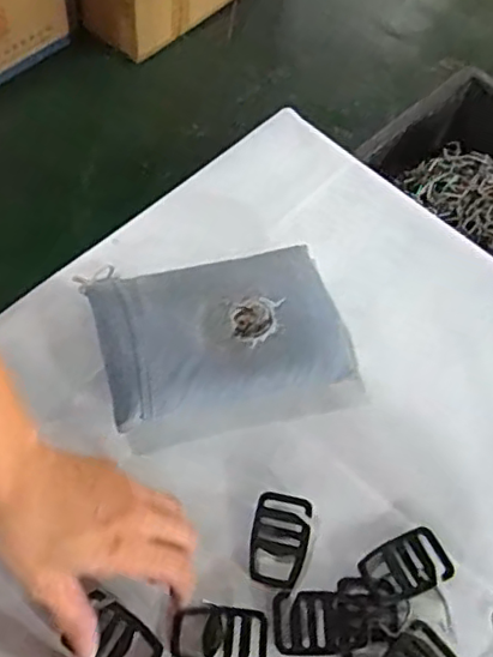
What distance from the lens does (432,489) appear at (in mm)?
462

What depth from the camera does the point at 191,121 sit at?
1508 millimetres

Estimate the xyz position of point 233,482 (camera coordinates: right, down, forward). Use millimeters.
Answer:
(-9, 99, 449)

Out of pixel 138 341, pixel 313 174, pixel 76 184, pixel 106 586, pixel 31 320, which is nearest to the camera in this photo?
pixel 106 586

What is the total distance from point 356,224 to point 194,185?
0.452ft

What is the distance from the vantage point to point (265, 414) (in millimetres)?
471

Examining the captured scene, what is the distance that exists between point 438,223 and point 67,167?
100.0 centimetres

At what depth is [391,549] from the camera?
437 mm

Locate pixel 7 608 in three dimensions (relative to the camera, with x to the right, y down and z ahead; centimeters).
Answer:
(-14.1, 16.5, 40.5)

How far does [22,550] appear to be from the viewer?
347 millimetres

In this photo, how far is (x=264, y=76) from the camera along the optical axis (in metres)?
1.526

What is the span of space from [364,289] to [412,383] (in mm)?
82

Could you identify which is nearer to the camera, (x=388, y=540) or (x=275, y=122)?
(x=388, y=540)

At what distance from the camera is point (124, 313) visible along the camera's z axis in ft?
1.541

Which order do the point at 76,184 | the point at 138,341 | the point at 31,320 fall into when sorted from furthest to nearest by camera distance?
the point at 76,184 > the point at 31,320 > the point at 138,341

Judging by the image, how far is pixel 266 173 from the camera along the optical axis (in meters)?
0.594

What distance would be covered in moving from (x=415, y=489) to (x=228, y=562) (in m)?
0.132

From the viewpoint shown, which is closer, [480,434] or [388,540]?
[388,540]

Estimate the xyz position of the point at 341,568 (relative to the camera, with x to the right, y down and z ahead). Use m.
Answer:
(0.058, 0.147, 0.429)

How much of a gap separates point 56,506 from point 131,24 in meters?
1.258

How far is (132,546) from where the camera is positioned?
1.192 feet

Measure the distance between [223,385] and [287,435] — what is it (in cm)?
5.5

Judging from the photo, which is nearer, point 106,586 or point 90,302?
point 106,586
